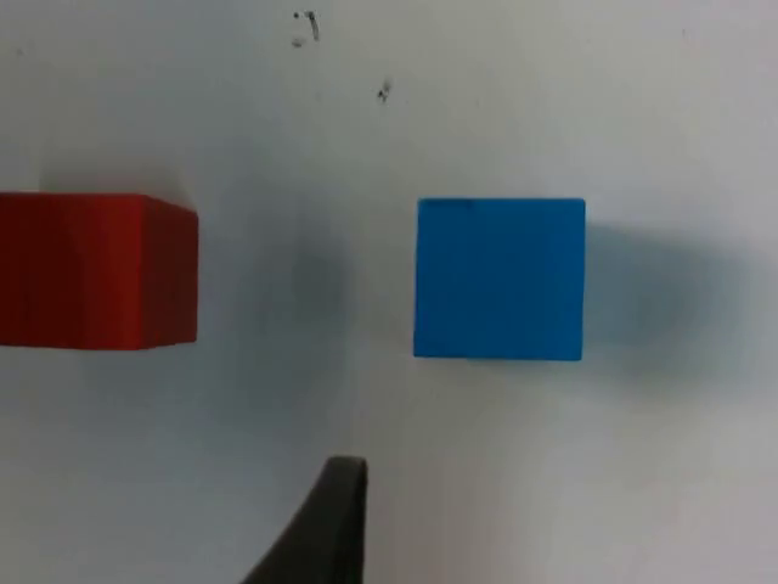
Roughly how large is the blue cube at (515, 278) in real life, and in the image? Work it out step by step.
Physical span ≈ 4.9 cm
Edge pixels: (416, 276), (584, 280)
Apparent span = √((584 − 416)² + (280 − 276)²) = 168 px
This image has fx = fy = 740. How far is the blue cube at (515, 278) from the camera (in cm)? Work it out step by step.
Depth = focal length × physical span / apparent span = 740 × 4.9 / 168 = 21.6 cm
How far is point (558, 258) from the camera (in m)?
0.219
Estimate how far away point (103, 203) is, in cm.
23.1
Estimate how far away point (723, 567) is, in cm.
26.4
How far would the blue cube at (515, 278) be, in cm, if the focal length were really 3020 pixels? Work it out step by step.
Depth = focal length × physical span / apparent span = 3020 × 4.9 / 168 = 88.1 cm
